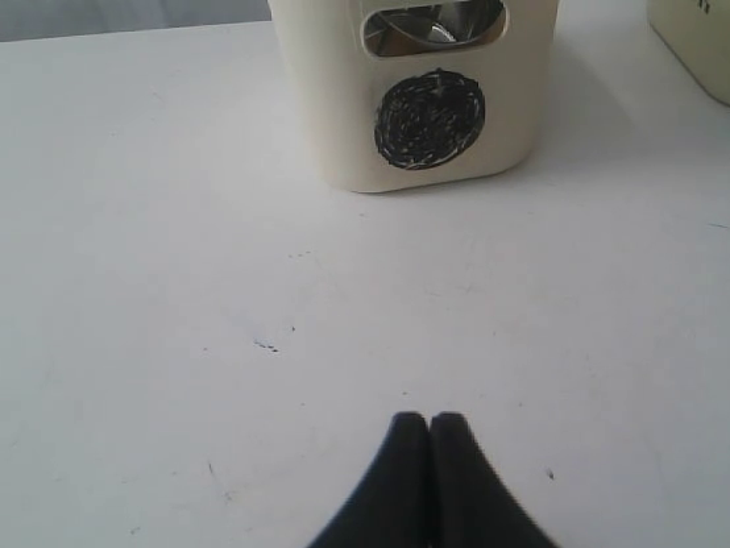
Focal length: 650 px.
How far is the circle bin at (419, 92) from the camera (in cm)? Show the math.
Actual span: about 14.8 cm
Edge pixels: (298, 96), (543, 96)
Span in pixels = 543 - 298 = 245 px
Depth = focal length * actual span / span in pixels = 650 * 14.8 / 245 = 39.3 cm
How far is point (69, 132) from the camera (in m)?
0.50
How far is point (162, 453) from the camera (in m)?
0.28
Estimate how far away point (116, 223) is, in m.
0.41
